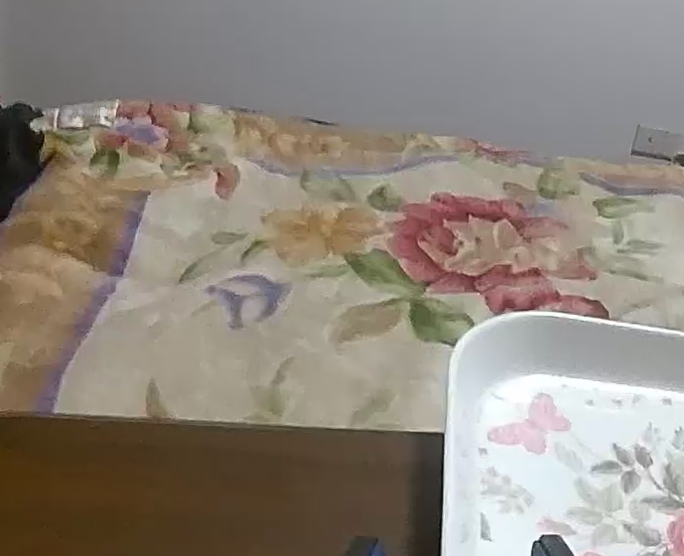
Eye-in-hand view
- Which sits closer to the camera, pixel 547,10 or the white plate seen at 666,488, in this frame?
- the white plate seen at 666,488
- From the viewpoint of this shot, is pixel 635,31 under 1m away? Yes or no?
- no
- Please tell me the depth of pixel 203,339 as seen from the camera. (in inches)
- around 26.9in
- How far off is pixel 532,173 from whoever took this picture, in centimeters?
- around 107.3cm
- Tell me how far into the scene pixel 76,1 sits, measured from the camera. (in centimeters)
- around 170.3cm
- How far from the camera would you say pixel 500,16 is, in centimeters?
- around 169.3cm
